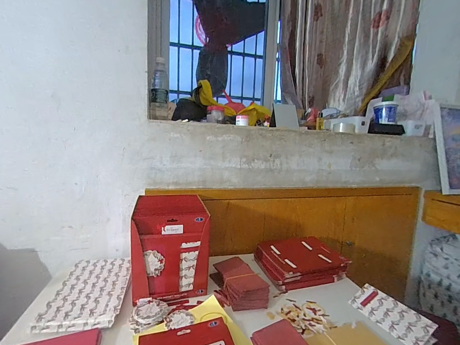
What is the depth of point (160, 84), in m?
0.82
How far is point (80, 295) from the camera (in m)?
0.64
